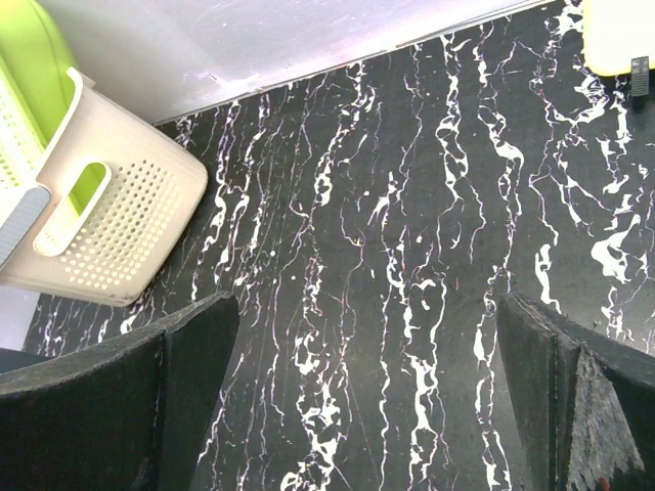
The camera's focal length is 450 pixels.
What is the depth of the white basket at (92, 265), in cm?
53.0
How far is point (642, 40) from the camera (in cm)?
36.5
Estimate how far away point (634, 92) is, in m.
0.367
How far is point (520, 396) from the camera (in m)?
0.126
